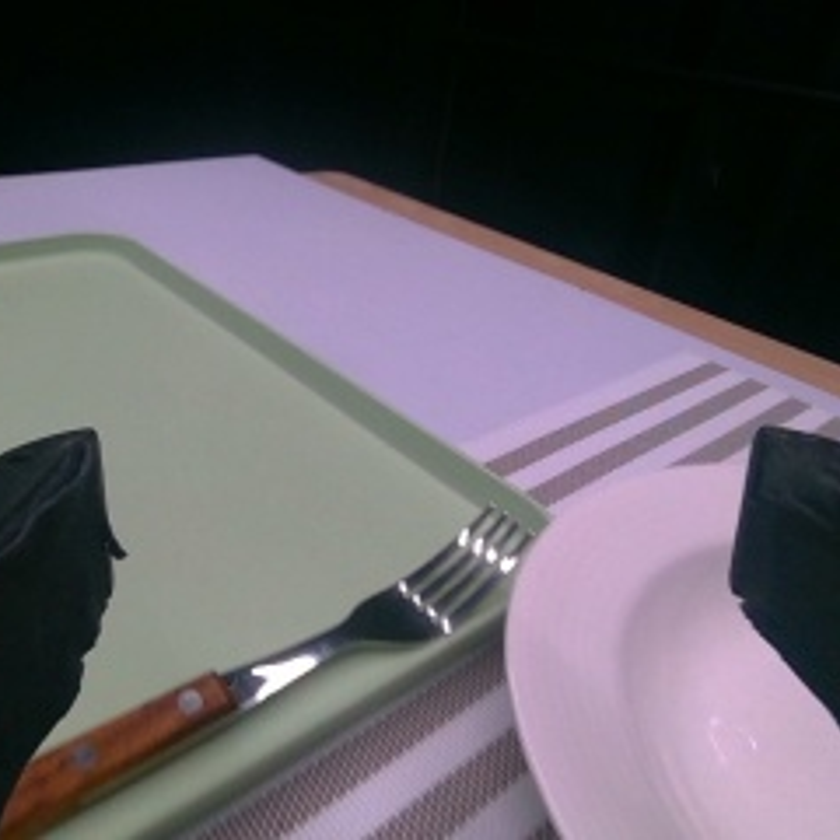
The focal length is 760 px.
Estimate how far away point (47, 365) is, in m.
0.349
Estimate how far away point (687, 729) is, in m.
0.196
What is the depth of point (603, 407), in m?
0.363
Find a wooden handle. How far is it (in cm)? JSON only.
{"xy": [71, 775], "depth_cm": 16.9}
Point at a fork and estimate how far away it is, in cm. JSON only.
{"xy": [418, 610], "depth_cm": 23.0}
